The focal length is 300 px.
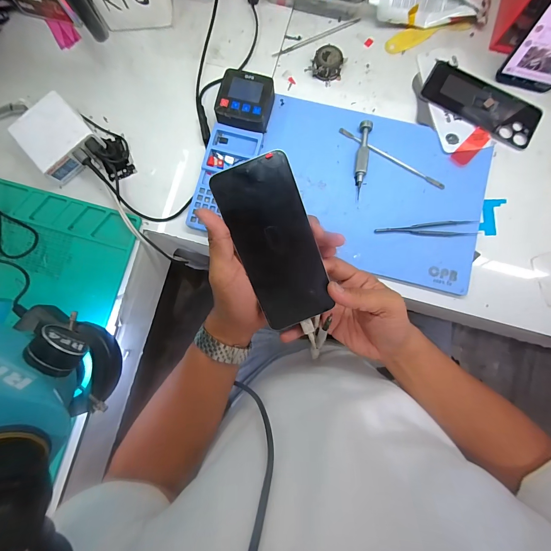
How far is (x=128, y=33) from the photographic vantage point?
0.46 meters

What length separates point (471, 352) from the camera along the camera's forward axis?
42.60 inches

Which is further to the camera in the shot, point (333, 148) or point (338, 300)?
point (333, 148)

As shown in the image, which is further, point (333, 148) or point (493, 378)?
point (493, 378)

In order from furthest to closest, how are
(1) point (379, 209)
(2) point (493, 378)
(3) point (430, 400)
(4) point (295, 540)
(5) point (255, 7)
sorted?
(2) point (493, 378)
(5) point (255, 7)
(1) point (379, 209)
(3) point (430, 400)
(4) point (295, 540)

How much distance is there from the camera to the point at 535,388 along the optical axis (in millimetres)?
1073

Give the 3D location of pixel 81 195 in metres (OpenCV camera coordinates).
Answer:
(-0.278, -0.115, 0.426)

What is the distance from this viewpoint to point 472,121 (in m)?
0.41

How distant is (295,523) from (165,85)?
53.7 centimetres

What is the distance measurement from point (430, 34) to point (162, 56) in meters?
0.40

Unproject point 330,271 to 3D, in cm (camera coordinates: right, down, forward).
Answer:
(5.9, -0.5, 31.9)

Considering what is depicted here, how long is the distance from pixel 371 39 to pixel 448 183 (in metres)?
0.25

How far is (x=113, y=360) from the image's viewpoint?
31.2 centimetres

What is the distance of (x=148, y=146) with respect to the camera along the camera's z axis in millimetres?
432

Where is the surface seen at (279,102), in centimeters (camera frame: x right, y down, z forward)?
(0.6, -24.7, 42.3)

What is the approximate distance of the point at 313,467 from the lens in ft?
0.75

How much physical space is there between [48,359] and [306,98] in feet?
1.44

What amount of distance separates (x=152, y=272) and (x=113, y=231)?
0.09 meters

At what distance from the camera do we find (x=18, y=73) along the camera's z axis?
45.8 centimetres

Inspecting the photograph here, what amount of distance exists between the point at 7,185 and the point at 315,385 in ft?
1.65

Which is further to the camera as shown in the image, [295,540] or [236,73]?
[236,73]

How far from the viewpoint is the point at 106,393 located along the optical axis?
0.31 meters

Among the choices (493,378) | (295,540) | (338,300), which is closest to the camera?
(295,540)
